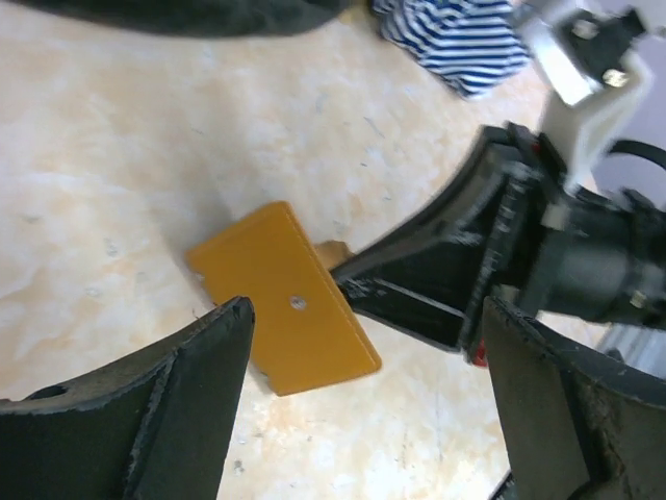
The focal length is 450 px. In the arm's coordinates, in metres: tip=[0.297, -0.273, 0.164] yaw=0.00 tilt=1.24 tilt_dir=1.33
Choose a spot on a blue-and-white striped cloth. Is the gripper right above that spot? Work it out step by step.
Blue-and-white striped cloth: at (455, 33)
Going straight down, the gripper lands at: (218, 342)
Gap right in the image ~ 0.179 m
Gap up in the image ~ 0.290 m
Image right, in the arm's axes = (cos(yaw), sin(yaw)) = (cos(0.00), sin(0.00)) = (1.000, 0.000)
Image up, in the arm's axes = (-sin(yaw), cos(yaw)) = (0.000, 1.000)
Move = gap right * image right + gap up * image up = 0.179 * (1.000, 0.000) + 0.290 * (0.000, 1.000) = (0.179, 0.290) m
New position = tip + move = (0.297, -0.273) + (0.179, 0.290) = (0.476, 0.017) m
Distance to move = sqrt(0.179**2 + 0.290**2) = 0.341 m
Lined up (within 0.02 m)? 0.341 >= 0.02, so no
